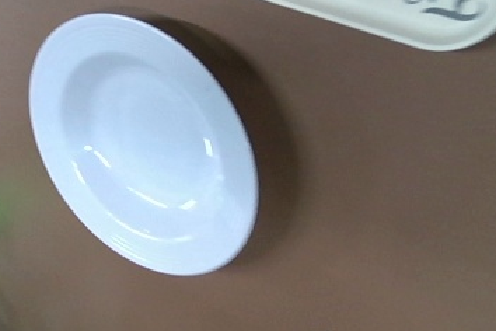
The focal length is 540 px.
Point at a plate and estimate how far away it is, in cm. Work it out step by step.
Pixel: (145, 145)
Opposite edges: (57, 30), (230, 261)
Size in pixels = √((230 − 57)² + (261 − 30)²) = 289 px
Actual size ≈ 21.7 cm
Distance from the camera = focal length × actual size ÷ size in pixels = 540 × 21.7 ÷ 289 = 40.5 cm
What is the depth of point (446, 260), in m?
0.342
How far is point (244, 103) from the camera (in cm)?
38.2
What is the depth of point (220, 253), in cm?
41.1
